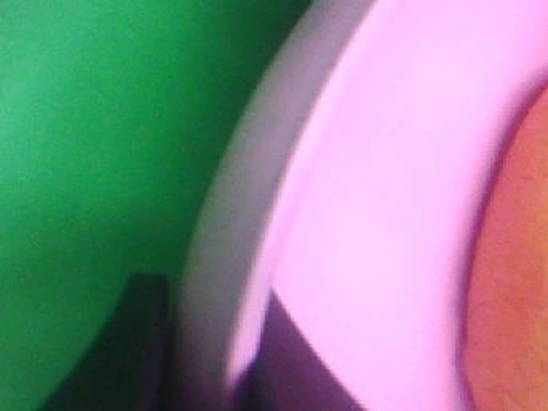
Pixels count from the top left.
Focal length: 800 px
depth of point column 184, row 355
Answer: 4.0 in.
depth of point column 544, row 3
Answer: 6.3 in.
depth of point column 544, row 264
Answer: 6.3 in.
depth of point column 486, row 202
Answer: 6.8 in.
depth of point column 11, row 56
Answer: 6.4 in.
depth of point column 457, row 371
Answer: 6.8 in.
